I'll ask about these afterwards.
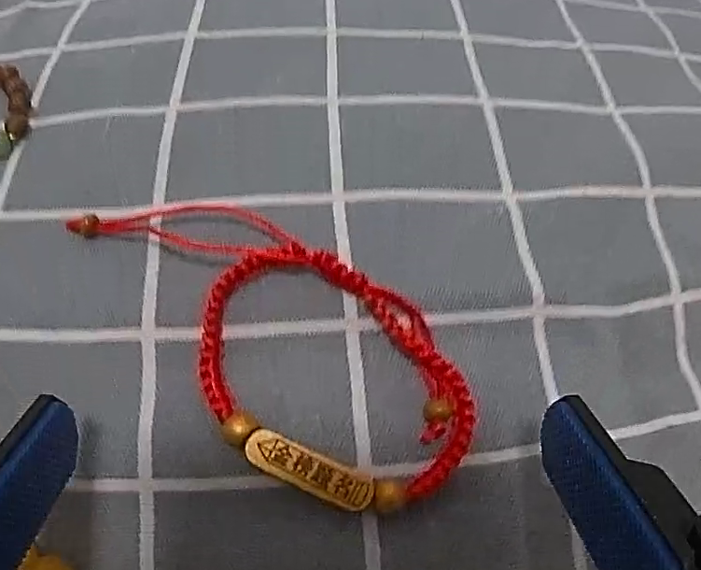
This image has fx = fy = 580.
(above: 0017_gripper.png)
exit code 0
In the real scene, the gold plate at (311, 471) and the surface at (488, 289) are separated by 7 cm, point to point.
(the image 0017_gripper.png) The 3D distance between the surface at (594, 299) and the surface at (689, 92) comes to 11 cm.
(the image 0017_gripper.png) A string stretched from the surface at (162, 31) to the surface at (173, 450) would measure 15 cm.
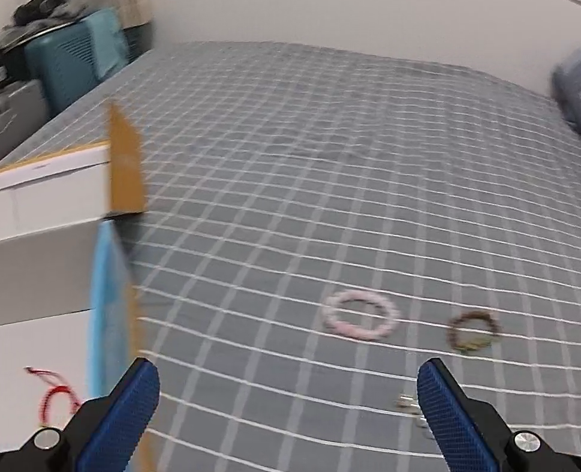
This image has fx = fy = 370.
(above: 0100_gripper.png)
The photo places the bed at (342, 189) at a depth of 58 cm.
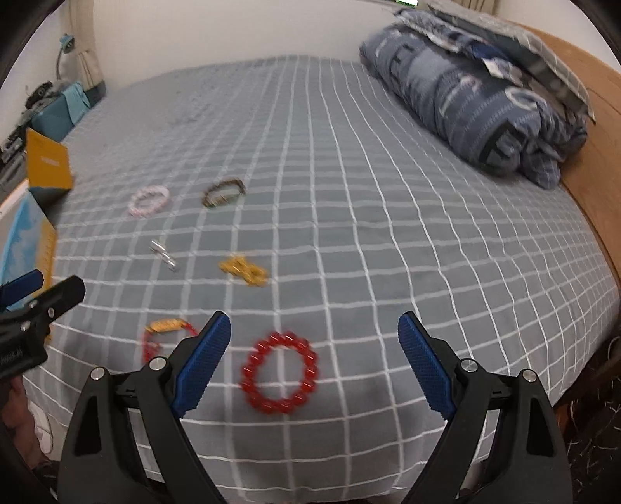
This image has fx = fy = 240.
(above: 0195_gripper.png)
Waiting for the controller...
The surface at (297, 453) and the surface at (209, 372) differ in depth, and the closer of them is the surface at (209, 372).
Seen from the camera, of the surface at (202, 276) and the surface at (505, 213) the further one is the surface at (505, 213).
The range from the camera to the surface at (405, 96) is 62 cm.
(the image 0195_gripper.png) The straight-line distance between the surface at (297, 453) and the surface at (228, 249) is 22 cm.
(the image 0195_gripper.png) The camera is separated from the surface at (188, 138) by 45 cm.
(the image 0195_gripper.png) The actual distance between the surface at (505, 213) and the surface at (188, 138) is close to 68 cm.
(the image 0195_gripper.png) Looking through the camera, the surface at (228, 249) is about 26 cm away.
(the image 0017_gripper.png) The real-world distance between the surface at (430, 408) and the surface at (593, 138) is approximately 11 cm.
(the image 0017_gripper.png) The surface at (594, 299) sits 15 cm from the camera.
